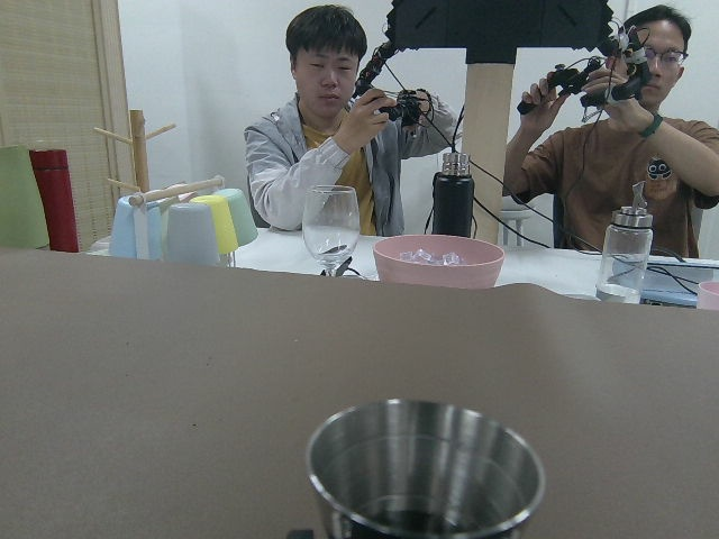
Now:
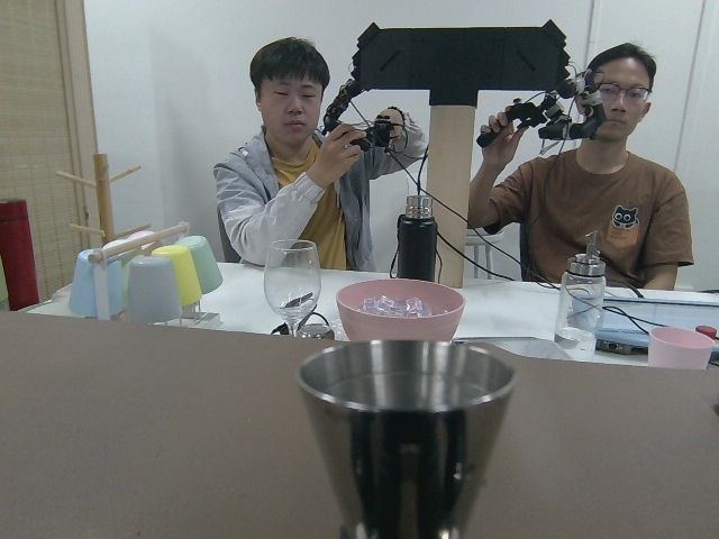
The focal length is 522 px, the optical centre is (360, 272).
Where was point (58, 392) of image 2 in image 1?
[106, 315]
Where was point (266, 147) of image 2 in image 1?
[298, 114]
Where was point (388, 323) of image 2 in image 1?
[426, 271]
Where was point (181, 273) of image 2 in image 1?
[219, 221]
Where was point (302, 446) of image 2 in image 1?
[352, 363]
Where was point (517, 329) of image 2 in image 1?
[554, 289]
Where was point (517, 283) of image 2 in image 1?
[551, 250]
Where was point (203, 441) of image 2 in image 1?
[253, 357]
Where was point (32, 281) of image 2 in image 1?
[71, 230]
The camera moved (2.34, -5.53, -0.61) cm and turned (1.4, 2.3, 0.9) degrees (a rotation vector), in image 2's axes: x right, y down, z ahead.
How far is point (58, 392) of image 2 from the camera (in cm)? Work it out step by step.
Match in image 1: (106, 315)
Lens distortion: small
Corrected for the turn = (106, 315) rotated by (-1.4, -2.3, -0.9) degrees = (80, 333)
Parallax in y = 333 - 392 = -59 px
Pixels from centre = 333 - 272 = 61 px
Depth = (focal length * move down - pixels from centre * move ahead) / parallax = (522 * (-5.53) - 61 * (-0.61)) / (-59) = (-2886.66 - (-37.21)) / (-59) = -2849.45 / (-59) = 48.3 cm
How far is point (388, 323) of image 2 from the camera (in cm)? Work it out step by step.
Match in image 1: (426, 271)
Lens distortion: small
Corrected for the turn = (426, 271) rotated by (-1.4, -2.3, -0.9) degrees = (405, 283)
Parallax in y = 283 - 323 = -40 px
Pixels from centre = 283 - 272 = 11 px
Depth = (focal length * move down - pixels from centre * move ahead) / parallax = (522 * (-5.53) - 11 * (-0.61)) / (-40) = (-2886.66 - (-6.71)) / (-40) = -2879.95 / (-40) = 72.0 cm
